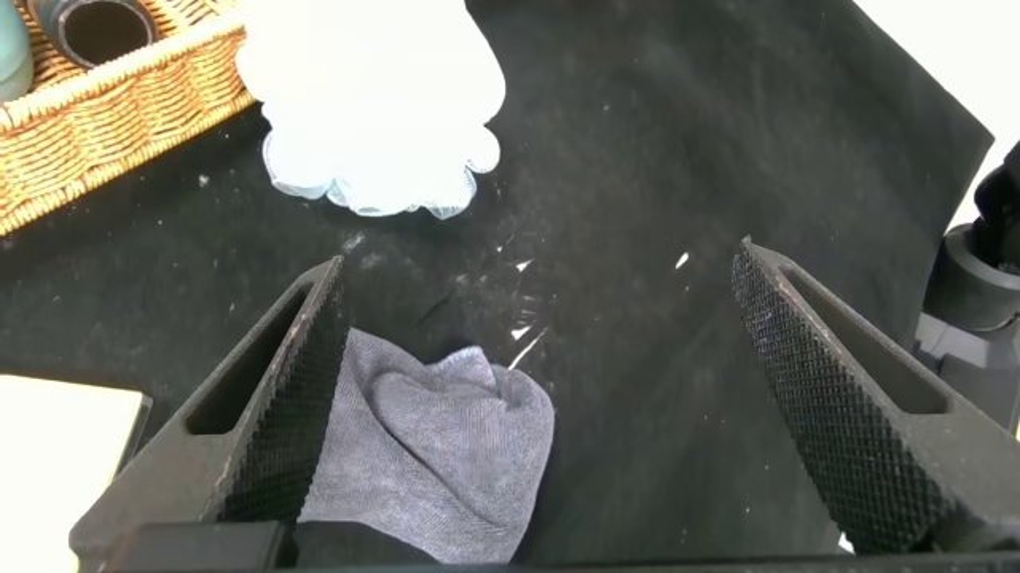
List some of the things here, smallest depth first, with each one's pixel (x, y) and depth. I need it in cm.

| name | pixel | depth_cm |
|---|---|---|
| white notebook | [62, 444] | 21.0 |
| gray cloth | [447, 459] | 23.0 |
| wicker basket | [77, 129] | 23.4 |

